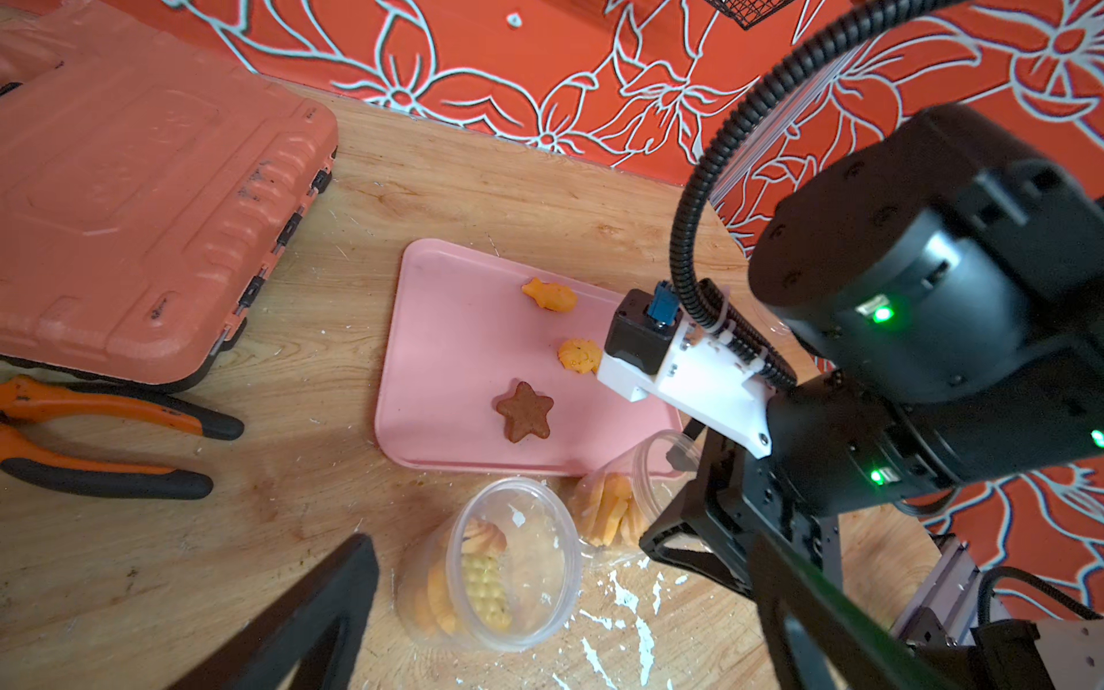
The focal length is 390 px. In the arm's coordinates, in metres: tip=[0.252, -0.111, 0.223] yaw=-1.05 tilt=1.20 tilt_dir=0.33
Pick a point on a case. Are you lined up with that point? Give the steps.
Case: pixel (167, 159)
Spot straight below the gripper: (452, 602)
Gap right in the picture: about -0.226 m
Gap up in the picture: about 0.229 m
Picture right, in the arm's axes = (cos(yaw), sin(yaw)) = (cos(-1.05), sin(-1.05)) = (0.498, -0.867)
Picture up, in the arm's axes = (-sin(yaw), cos(yaw)) = (0.867, 0.498)
Move = gap right * picture right + gap up * picture up = -0.226 * (0.498, -0.867) + 0.229 * (0.867, 0.498) = (0.086, 0.310) m
New position = tip + move = (0.252, -0.111) + (0.086, 0.310) = (0.338, 0.199) m
Length of the move = sqrt(0.086^2 + 0.310^2) = 0.322 m
Lined up (within 0.02 m)? 0.322 >= 0.02, so no
